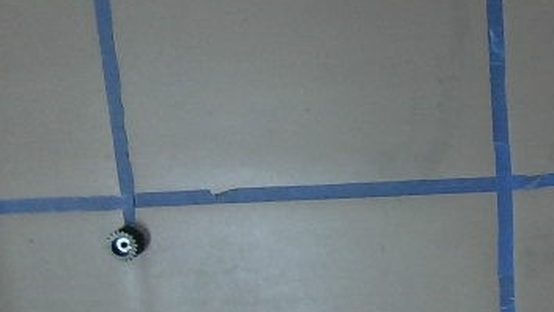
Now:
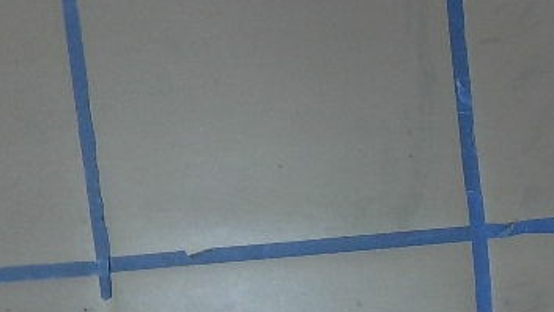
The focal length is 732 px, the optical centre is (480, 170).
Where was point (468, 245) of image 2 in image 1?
[492, 195]
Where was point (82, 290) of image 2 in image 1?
[106, 224]
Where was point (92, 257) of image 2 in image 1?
[116, 192]
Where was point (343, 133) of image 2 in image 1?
[372, 78]
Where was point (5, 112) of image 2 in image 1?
[25, 42]
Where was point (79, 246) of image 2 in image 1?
[103, 181]
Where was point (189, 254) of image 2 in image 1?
[214, 193]
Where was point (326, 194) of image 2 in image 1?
[353, 139]
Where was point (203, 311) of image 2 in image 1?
[228, 249]
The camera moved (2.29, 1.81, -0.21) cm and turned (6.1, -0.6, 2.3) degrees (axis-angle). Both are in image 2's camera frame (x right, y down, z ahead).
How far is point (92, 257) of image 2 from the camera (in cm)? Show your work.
In image 1: (116, 192)
Lens distortion: small
With the camera's turn undone = (116, 192) rotated by (-6.1, 0.6, -2.3) degrees = (125, 285)
Parallax in x = 125 - 92 = 33 px
Pixels from centre = 125 - 480 = -355 px
Depth = (focal length * move right - pixels from centre * move ahead) / parallax = (732 * 2.29 - (-355) * (-0.21)) / 33 = (1676.28 - 74.55) / 33 = 1601.73 / 33 = 48.5 cm
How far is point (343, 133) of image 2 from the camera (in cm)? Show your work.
In image 1: (372, 78)
Lens distortion: small
With the camera's turn undone = (372, 78) rotated by (-6.1, 0.6, -2.3) degrees = (379, 161)
Parallax in x = 379 - 343 = 36 px
Pixels from centre = 379 - 480 = -101 px
Depth = (focal length * move right - pixels from centre * move ahead) / parallax = (732 * 2.29 - (-101) * (-0.21)) / 36 = (1676.28 - 21.21) / 36 = 1655.07 / 36 = 46.0 cm
